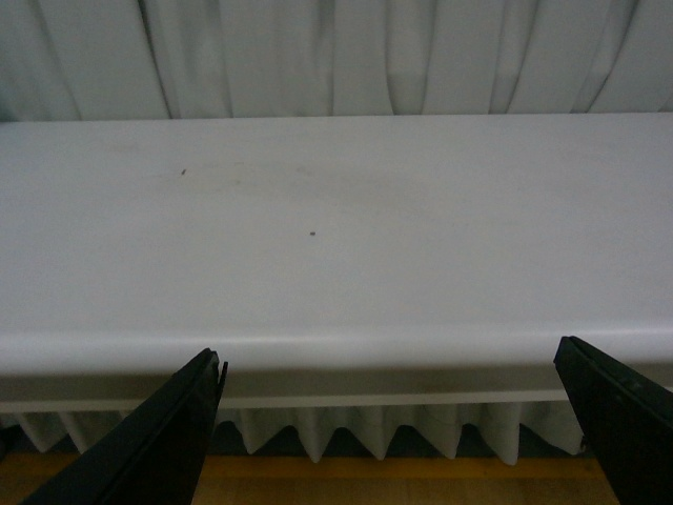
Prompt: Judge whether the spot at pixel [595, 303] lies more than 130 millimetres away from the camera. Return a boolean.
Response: true

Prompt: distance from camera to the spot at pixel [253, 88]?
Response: 546 millimetres

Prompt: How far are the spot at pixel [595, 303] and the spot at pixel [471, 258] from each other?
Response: 87 millimetres

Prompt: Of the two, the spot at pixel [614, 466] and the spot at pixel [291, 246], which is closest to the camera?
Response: the spot at pixel [614, 466]

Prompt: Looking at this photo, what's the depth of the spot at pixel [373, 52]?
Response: 514 millimetres

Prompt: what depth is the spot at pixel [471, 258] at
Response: 319 millimetres

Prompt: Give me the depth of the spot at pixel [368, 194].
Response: 413 millimetres

